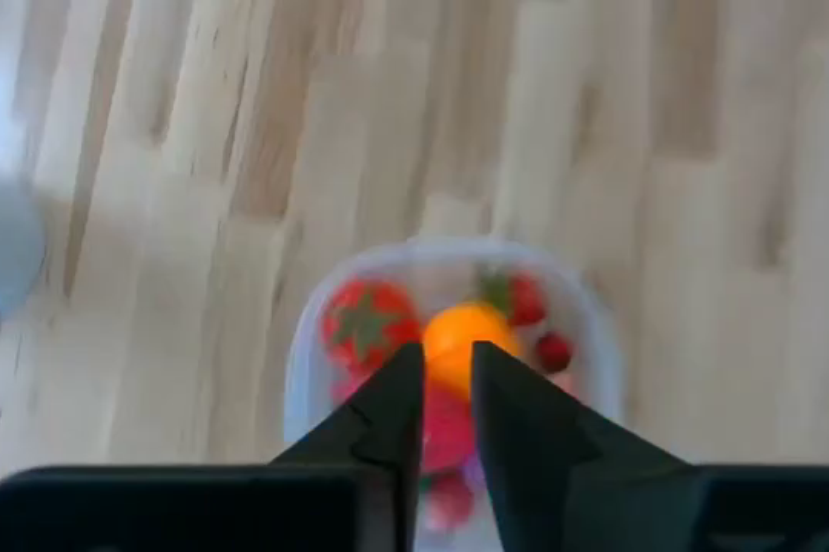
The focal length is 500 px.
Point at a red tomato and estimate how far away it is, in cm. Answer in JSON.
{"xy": [370, 324], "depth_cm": 25.5}
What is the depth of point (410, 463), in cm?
7.0
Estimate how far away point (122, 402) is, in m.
0.32
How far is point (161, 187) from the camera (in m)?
0.33
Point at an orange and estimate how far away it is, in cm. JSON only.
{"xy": [465, 324], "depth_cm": 25.8}
